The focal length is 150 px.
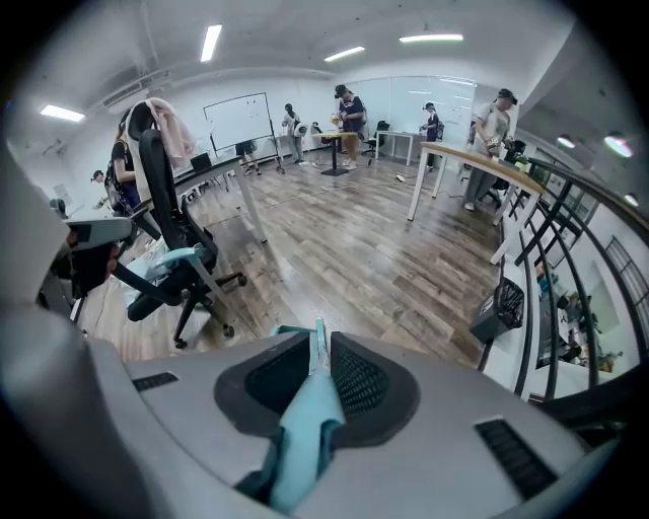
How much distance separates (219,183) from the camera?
333.8cm

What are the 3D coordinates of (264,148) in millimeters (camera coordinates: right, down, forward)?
(-1775, -3266, 3857)

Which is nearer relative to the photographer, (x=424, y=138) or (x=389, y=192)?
(x=389, y=192)

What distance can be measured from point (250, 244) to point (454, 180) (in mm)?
3840

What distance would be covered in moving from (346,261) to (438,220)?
120.8cm

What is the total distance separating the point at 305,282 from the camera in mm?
1035

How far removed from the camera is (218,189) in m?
3.013

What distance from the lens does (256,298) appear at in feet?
3.175

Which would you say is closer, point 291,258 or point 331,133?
point 291,258

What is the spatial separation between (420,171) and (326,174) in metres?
1.937

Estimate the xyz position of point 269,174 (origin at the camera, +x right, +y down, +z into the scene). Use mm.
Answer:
(-1224, -1866, 3112)

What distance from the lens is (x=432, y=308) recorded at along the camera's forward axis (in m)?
0.805

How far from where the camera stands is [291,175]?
2.823 m

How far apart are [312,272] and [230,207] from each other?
189.6cm

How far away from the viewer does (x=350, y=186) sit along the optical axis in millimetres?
2174

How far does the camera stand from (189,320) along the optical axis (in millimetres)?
849

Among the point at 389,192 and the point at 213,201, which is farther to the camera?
the point at 213,201

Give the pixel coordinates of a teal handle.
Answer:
(304, 425)
